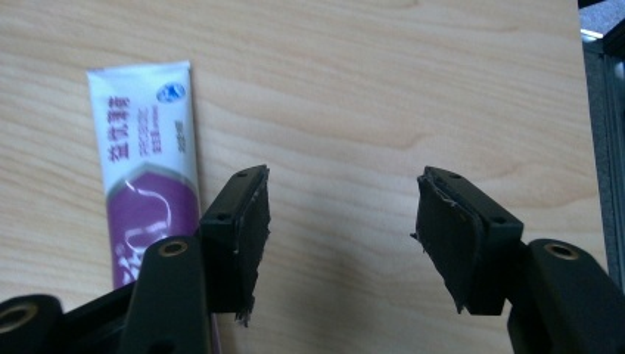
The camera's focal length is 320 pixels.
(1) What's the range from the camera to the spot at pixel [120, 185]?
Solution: Roughly 0.120 meters.
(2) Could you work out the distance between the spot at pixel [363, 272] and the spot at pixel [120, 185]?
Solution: Roughly 0.102 meters.
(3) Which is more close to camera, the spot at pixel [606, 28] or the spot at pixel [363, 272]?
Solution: The spot at pixel [363, 272].
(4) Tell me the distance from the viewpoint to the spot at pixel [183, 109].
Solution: Roughly 0.144 meters.
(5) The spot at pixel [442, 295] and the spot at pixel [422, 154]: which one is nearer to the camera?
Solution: The spot at pixel [442, 295].
